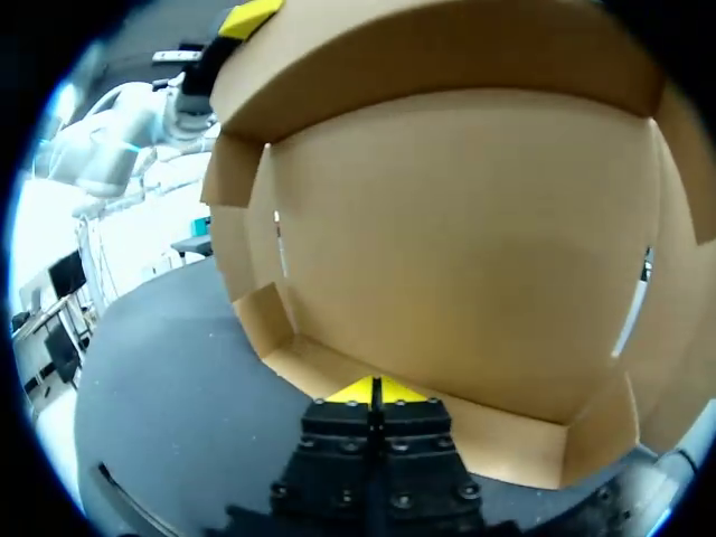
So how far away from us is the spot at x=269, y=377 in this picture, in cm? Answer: Maybe 12.9 cm.
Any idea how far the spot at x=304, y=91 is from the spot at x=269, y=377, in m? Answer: Roughly 0.156 m in a straight line.
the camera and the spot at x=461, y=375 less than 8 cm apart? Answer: No.
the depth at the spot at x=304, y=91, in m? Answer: It's about 0.070 m away.
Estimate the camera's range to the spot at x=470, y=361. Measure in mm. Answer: The spot at x=470, y=361 sits about 99 mm away.
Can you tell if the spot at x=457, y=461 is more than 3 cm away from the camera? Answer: Yes.
